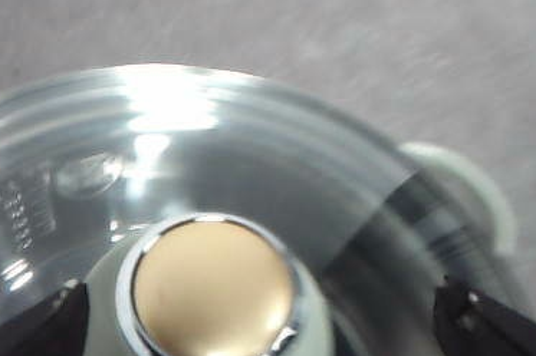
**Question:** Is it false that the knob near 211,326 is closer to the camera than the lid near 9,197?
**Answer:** no

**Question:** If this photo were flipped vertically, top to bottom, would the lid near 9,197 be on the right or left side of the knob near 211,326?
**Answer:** left

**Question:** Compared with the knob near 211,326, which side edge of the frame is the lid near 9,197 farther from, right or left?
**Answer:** right

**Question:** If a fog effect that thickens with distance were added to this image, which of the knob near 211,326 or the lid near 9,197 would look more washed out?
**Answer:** the lid

